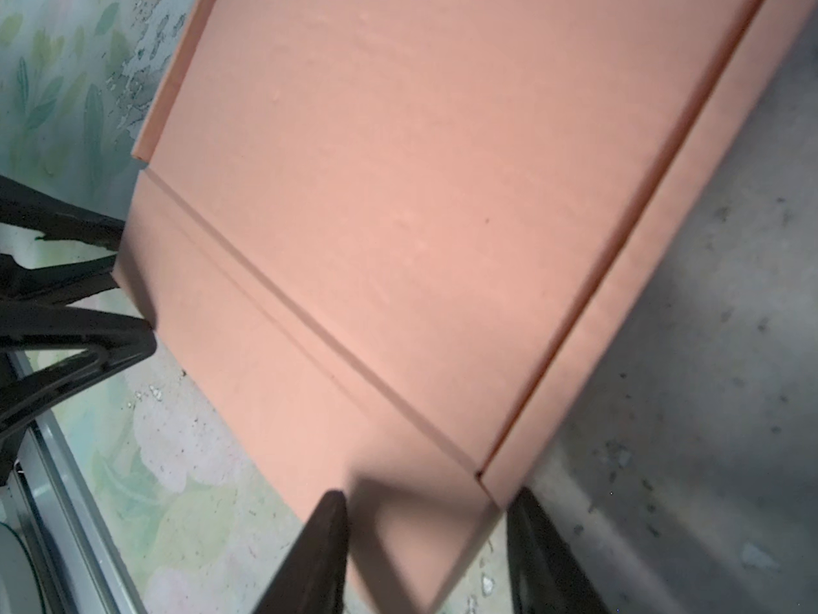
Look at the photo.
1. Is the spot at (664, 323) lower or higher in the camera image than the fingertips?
higher
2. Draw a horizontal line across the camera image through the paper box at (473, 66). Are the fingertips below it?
yes
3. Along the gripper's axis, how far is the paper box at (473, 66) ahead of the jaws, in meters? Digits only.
0.037
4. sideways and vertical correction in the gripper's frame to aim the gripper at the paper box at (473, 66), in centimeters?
right 1.2 and up 8.0
